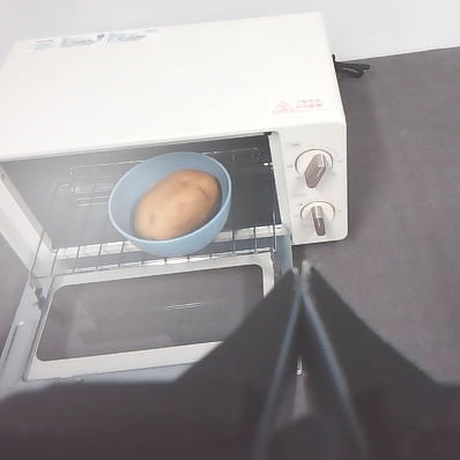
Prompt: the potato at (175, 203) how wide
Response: 2.3 in

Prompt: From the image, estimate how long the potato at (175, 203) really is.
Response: I'd guess 3.6 in.

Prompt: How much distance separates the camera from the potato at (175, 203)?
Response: It's 19.6 in away.

